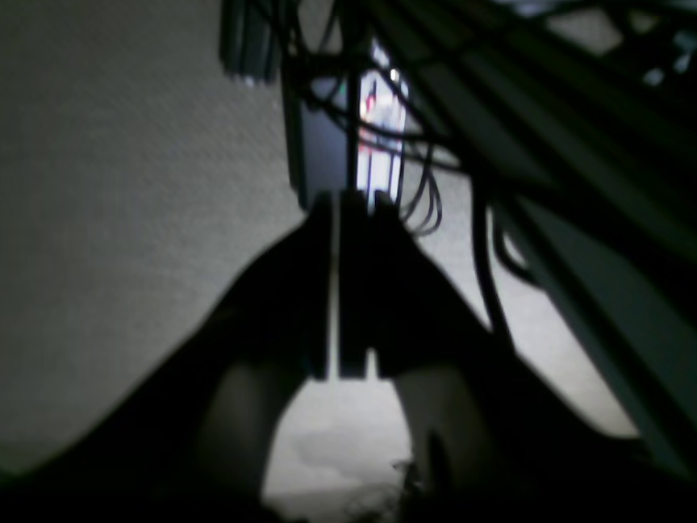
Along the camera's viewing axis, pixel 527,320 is 0.86 m out.
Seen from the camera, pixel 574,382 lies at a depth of 1.03 m.
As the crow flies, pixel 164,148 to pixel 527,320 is 0.71 m.
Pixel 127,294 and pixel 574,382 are 0.99 m apart.
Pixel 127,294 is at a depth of 0.76 m.
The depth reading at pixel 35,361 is 0.85 m.
